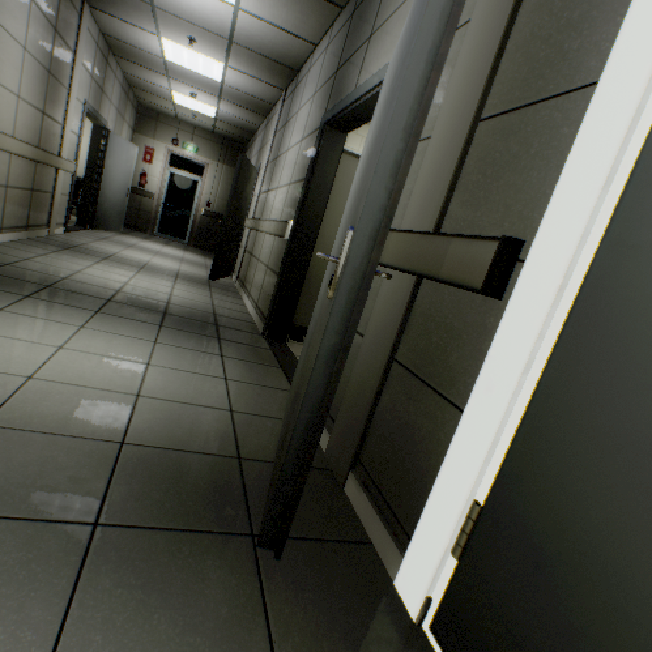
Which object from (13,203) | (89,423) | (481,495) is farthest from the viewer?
(13,203)

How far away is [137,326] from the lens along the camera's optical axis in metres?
3.35

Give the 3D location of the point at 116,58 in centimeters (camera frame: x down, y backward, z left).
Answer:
(-504, -807, 396)

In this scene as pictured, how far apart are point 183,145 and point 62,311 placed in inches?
415

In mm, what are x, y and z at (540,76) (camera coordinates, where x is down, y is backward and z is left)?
(-788, -1395, -679)

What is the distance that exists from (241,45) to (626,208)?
20.6 ft

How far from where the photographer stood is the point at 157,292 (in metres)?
4.86

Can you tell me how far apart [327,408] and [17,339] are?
216 centimetres

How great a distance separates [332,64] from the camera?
4257 millimetres

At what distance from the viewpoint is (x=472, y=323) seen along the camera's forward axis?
1.40 m

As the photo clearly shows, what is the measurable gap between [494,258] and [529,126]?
1.48 ft

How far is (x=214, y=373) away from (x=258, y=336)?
143cm

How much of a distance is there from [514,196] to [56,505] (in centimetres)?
174

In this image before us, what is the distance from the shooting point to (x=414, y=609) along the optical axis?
4.17ft

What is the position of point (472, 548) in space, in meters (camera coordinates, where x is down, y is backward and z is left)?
(0.62, -1.14, -0.41)

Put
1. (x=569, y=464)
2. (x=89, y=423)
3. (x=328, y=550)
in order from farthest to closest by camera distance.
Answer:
(x=89, y=423), (x=328, y=550), (x=569, y=464)

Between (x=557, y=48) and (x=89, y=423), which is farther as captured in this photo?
(x=89, y=423)

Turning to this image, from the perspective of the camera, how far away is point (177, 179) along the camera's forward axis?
1247 centimetres

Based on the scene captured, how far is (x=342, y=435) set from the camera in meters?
2.01

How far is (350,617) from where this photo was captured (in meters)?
1.20

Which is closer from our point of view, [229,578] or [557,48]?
[229,578]

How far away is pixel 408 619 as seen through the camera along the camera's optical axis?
49.6 inches

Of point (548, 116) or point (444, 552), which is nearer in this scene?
point (444, 552)
